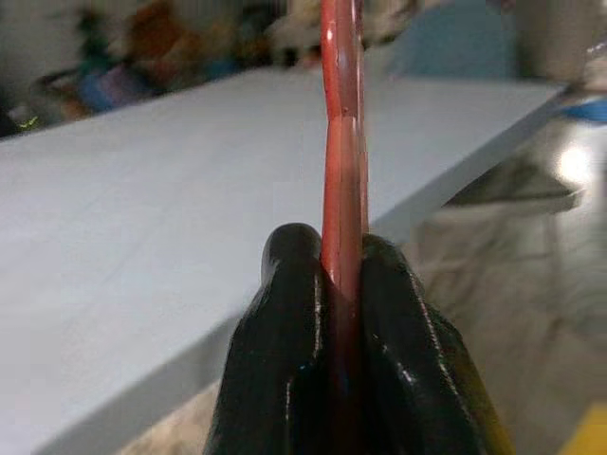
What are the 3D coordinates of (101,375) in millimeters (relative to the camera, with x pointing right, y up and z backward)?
(-119, -86, -224)

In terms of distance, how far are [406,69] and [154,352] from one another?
0.946 m

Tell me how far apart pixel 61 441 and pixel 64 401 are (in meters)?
0.021

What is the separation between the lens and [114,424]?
8.56 inches

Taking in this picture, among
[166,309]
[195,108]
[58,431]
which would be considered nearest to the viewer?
[58,431]

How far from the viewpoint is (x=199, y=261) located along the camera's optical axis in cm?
30.7

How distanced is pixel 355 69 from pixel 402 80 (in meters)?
0.687

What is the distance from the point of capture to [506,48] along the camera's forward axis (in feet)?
3.013

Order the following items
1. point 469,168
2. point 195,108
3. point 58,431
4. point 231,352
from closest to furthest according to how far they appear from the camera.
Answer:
1. point 231,352
2. point 58,431
3. point 469,168
4. point 195,108

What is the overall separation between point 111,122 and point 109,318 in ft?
2.412

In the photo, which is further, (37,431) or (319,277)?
(37,431)

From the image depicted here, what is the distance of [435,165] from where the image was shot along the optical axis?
1.283 ft

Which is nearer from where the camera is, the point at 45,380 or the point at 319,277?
the point at 319,277

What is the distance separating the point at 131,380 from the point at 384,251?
7.85 inches

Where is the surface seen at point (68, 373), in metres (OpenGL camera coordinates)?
(-0.141, -0.087, -0.229)

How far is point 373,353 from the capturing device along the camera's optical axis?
61mm

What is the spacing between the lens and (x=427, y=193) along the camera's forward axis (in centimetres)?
36.9

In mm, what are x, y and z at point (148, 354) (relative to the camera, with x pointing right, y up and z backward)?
(-95, -77, -233)

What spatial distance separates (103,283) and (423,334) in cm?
29.6

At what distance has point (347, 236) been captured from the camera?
82 millimetres

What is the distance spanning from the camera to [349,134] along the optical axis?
102mm

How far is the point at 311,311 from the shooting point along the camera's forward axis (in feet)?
0.214

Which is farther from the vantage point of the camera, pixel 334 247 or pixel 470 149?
pixel 470 149
